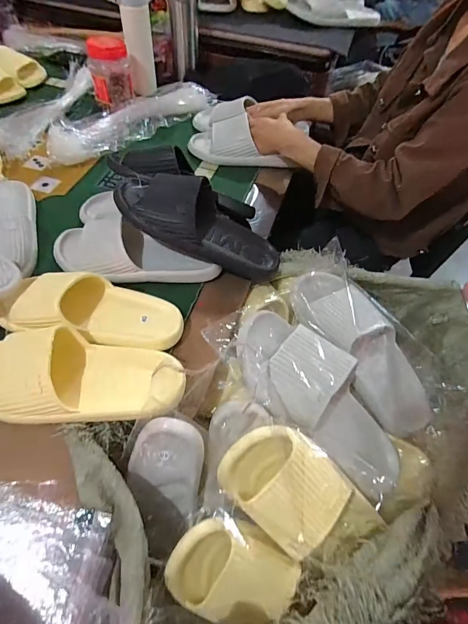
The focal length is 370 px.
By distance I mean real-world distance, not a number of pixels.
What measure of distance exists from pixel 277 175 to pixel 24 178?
507 mm

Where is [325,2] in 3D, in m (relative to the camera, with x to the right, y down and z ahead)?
(0.254, -0.864, 1.012)

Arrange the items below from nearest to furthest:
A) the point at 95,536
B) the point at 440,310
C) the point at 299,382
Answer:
1. the point at 95,536
2. the point at 299,382
3. the point at 440,310

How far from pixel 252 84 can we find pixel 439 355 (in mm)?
759

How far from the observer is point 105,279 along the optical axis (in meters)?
0.533

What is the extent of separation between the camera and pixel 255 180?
76.5 cm

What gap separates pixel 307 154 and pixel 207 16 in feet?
2.330

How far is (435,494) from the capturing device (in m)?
0.401

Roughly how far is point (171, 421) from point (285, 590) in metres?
0.211

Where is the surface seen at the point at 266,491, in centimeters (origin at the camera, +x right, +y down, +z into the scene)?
(3.5, 19.2, 39.4)

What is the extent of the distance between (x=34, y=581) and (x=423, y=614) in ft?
1.207

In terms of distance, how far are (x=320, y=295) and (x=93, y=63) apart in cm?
73.8

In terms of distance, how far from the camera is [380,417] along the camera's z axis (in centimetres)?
52.9

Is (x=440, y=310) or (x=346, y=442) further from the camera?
(x=440, y=310)

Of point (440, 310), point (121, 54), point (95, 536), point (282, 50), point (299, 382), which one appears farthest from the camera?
point (282, 50)

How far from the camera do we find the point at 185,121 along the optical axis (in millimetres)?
867

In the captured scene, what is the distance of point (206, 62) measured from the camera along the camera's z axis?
0.998 meters

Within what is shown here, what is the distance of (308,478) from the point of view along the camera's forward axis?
402 mm

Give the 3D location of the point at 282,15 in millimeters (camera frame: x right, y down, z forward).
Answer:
(141, -860, 1049)

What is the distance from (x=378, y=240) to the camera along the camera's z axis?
80.1cm

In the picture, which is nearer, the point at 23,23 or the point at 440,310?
the point at 440,310

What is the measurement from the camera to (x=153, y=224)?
1.786 feet

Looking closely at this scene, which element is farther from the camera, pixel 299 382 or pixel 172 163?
pixel 172 163
